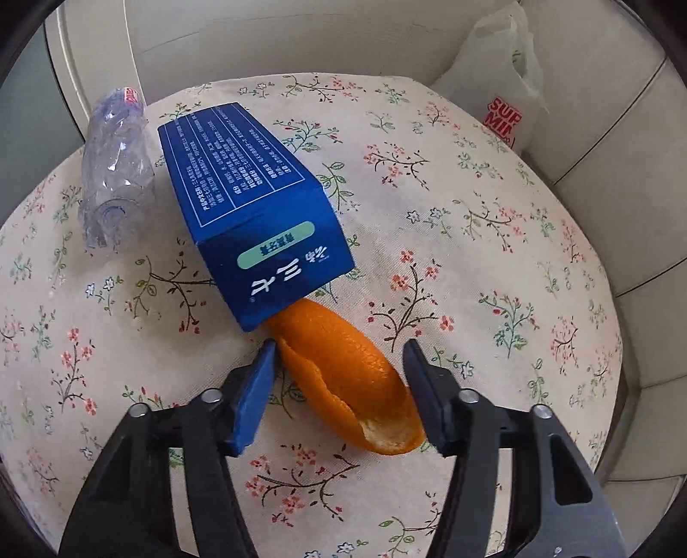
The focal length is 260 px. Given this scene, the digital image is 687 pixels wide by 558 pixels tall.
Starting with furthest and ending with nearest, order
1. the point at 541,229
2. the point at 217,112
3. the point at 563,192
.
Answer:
the point at 563,192 → the point at 541,229 → the point at 217,112

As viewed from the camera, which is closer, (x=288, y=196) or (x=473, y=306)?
(x=288, y=196)

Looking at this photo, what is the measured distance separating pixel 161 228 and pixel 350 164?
0.444 feet

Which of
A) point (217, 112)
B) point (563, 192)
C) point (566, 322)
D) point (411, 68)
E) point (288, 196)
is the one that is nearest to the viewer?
point (288, 196)

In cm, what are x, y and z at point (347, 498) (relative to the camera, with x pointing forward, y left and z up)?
(10.1, -0.2, -11.0)

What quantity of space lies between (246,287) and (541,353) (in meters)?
0.197

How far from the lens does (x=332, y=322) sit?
0.118m

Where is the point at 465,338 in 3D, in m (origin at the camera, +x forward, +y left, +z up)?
(0.143, -0.072, -0.034)

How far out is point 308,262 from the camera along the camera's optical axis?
0.342 ft

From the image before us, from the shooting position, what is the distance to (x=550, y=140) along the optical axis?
0.492 meters

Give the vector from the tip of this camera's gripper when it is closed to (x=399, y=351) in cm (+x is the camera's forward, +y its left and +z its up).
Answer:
(0.6, -2.9, -0.1)

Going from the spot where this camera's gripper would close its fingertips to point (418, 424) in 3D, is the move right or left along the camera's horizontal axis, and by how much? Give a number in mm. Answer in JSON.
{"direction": "right", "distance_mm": 31}

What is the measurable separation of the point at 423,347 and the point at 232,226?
0.367 feet

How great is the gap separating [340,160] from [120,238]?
0.536 feet

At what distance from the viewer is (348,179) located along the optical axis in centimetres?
17.2

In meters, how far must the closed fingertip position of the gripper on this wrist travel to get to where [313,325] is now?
0.027

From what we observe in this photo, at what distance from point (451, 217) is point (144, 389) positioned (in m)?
0.220

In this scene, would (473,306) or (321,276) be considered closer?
(321,276)

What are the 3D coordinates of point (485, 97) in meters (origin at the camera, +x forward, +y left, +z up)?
(0.432, -0.323, 0.417)

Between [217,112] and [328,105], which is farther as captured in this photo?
[328,105]

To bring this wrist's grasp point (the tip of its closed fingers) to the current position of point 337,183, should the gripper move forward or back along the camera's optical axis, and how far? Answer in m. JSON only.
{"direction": "forward", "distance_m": 0.040}

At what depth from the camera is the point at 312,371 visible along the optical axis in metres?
0.105

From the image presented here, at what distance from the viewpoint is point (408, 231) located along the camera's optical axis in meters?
0.164

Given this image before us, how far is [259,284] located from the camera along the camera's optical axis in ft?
0.318

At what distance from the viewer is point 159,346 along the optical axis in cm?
11.1

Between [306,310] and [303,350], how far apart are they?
0.061ft

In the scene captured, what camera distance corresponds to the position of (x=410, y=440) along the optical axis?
0.096m
